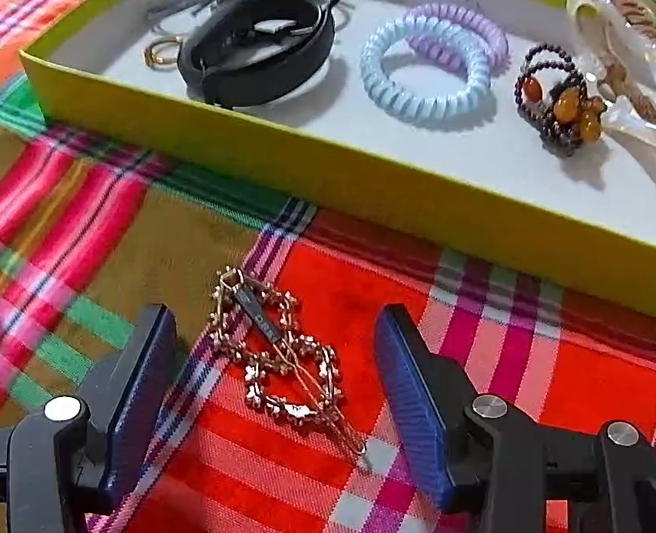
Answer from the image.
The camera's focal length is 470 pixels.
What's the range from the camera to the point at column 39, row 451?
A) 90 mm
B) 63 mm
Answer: B)
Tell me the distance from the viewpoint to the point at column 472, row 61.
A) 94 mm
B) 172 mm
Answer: B)
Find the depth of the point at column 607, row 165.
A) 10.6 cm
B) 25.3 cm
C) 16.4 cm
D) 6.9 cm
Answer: C)
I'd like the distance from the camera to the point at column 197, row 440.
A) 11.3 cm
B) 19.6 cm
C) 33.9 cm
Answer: A)
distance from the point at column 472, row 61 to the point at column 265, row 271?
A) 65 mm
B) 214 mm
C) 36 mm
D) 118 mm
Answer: D)
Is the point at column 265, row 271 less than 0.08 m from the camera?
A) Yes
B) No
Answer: B)
